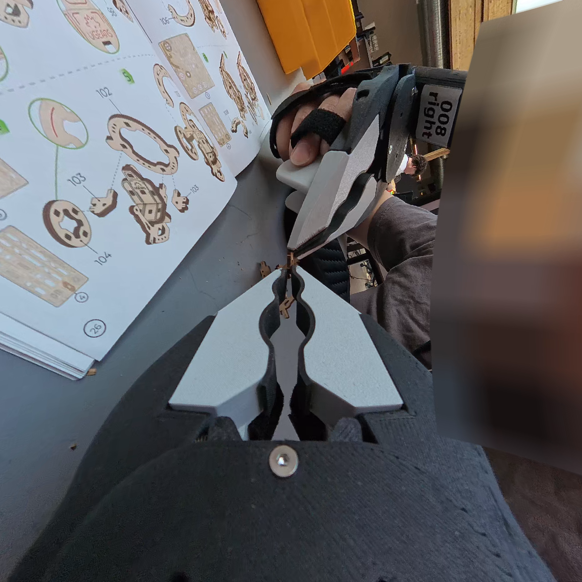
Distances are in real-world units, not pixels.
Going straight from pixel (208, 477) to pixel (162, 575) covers 0.5 in.
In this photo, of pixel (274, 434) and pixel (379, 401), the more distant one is pixel (274, 434).
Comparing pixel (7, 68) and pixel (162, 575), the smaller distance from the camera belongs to pixel (162, 575).
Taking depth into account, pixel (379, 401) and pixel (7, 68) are 5.7 in apart.
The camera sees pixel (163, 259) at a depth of 4.3 in.
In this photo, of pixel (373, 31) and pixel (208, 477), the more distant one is pixel (373, 31).
